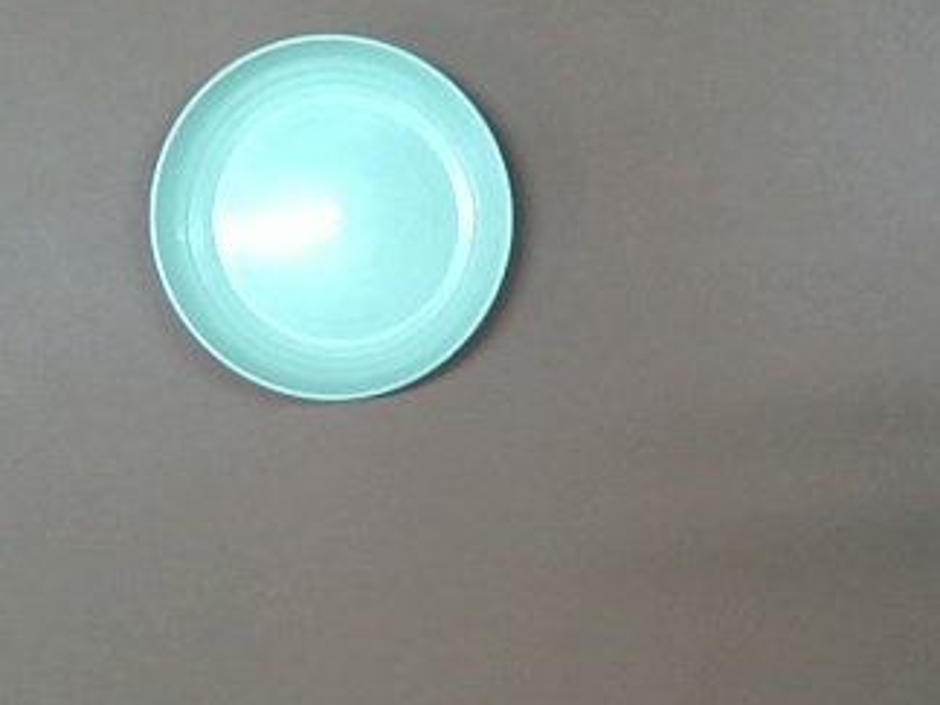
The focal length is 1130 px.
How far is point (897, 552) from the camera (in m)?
0.661
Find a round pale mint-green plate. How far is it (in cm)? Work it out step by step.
Position in the image: (329, 181)
Edges: (332, 36), (332, 398)
Span in the image = 398 - 36 = 362 px
Actual span ~ 19.8 cm
Distance from the camera = focal length * actual span / span in the image = 1130 * 19.8 / 362 = 61.8 cm
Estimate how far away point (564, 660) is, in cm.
66.5
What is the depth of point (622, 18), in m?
0.633
